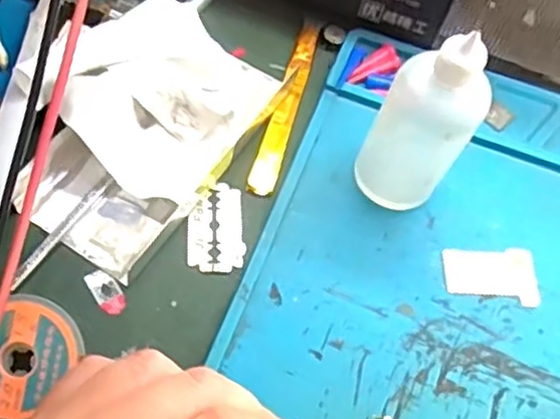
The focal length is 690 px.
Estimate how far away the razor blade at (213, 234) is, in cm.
28.9
